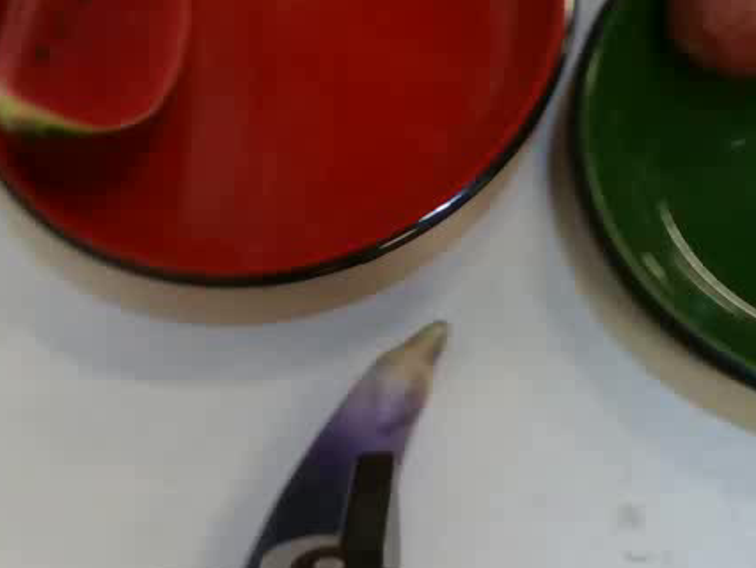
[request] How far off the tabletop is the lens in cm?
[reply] 38.5 centimeters
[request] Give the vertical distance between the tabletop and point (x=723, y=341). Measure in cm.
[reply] 2.4 centimeters
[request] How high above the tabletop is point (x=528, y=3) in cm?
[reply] 1.9 centimeters
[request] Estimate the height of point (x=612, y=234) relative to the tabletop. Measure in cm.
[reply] 3.1 centimeters
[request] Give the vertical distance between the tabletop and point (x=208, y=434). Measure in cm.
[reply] 0.0 centimeters
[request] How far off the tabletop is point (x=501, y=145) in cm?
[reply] 3.8 centimeters
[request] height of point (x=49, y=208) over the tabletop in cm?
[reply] 4.0 centimeters
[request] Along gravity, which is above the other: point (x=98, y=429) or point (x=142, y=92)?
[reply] Point (x=142, y=92)
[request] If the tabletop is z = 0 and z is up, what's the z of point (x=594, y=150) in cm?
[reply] 2.8 centimeters
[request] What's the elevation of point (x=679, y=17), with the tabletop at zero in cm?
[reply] 3.6 centimeters
